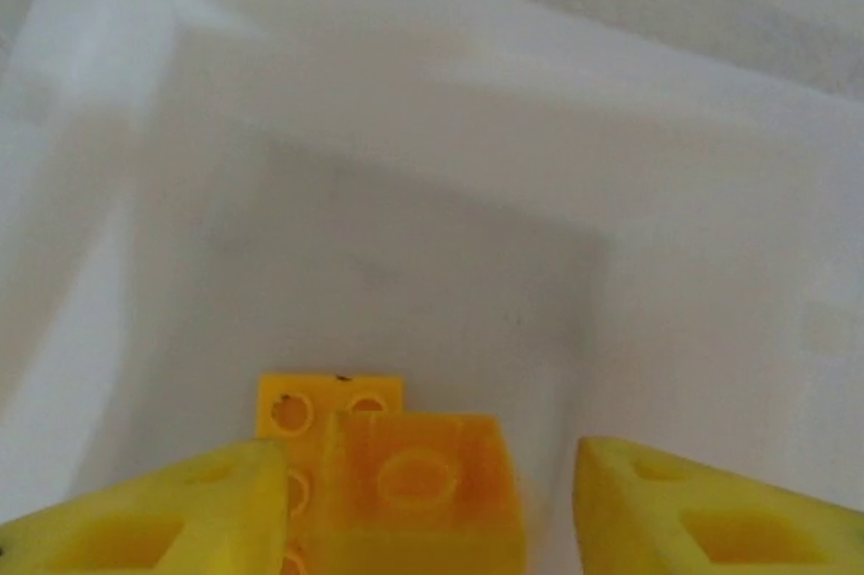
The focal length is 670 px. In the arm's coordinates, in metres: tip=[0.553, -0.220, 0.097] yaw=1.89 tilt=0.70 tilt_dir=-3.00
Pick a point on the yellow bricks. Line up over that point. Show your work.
Yellow bricks: at (401, 493)
Spot straight below the gripper: (426, 471)
Offset right in the image: about -0.003 m
Offset up in the image: about -0.003 m
Image right, in the arm's axes = (cos(yaw), sin(yaw)) = (cos(1.89), sin(1.89)) = (-0.314, 0.949)
Image up, in the arm's axes = (-sin(yaw), cos(yaw)) = (-0.949, -0.314)
Move = offset right * image right + offset up * image up = -0.003 * (-0.314, 0.949) + (-0.003) * (-0.949, -0.314) = (0.004, -0.002) m
Target = tip + move = (0.553, -0.220) + (0.004, -0.002) = (0.557, -0.222) m
Distance to move = sqrt(0.004^2 + (-0.002)^2) = 0.004 m
Lined up to begin with (within 0.02 m)? 0.004 < 0.02, so yes
